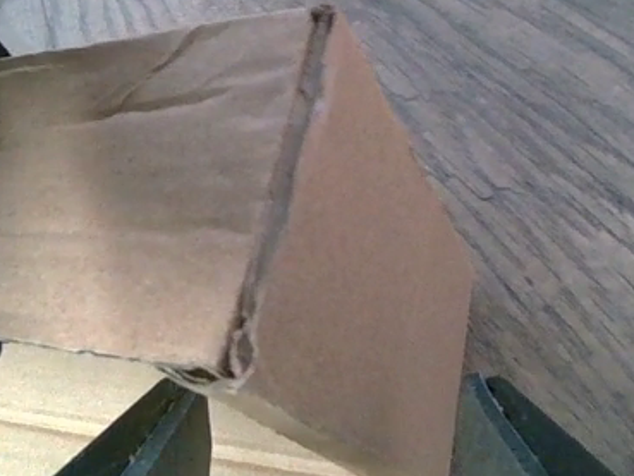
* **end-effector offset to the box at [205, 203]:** left by 2 cm, then up by 3 cm, then back by 0 cm
